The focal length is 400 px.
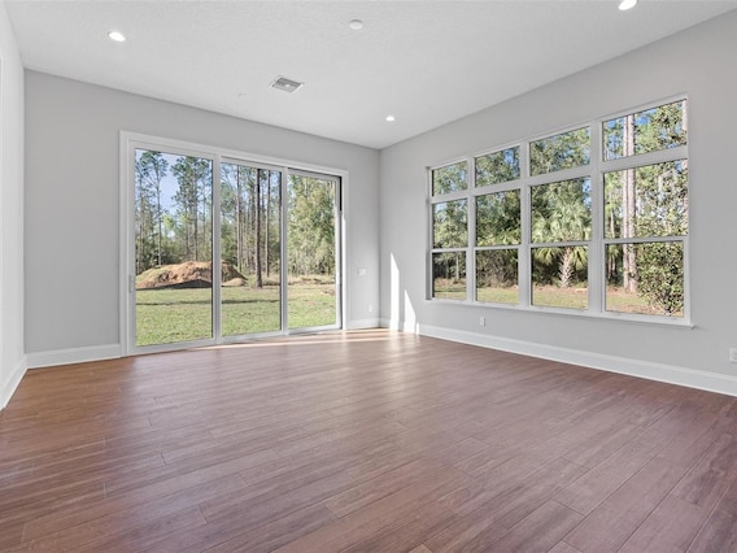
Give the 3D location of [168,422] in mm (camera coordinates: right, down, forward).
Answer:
(-1382, 1006, 2750)

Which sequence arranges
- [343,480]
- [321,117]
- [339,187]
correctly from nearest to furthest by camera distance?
[343,480] → [321,117] → [339,187]

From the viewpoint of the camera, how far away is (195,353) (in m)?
4.90

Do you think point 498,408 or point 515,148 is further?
point 515,148

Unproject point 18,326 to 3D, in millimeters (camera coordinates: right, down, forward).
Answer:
(-3403, 485, 3892)

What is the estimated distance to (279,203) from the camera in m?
6.11

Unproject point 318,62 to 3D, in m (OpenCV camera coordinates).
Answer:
(-0.51, -2.20, 4.10)

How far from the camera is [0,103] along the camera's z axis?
3.03 meters

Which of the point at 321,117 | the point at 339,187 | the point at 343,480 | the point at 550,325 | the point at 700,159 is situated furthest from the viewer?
the point at 339,187

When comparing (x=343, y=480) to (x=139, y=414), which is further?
(x=139, y=414)

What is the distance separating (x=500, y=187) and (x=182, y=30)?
3.90 metres

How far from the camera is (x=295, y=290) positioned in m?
6.27

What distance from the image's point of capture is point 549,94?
4.59m

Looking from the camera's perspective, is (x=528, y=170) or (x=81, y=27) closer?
(x=81, y=27)

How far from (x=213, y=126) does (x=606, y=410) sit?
552cm

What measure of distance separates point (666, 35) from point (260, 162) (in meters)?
4.92

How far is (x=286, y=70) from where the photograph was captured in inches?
168

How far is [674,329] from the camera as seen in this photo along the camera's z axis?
3611 millimetres

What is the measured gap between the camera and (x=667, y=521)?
1.67 m

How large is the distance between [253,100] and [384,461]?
15.0 ft

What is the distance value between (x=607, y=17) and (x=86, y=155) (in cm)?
545

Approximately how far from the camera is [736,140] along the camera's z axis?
10.7 feet

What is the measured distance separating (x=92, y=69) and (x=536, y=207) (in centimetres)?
519
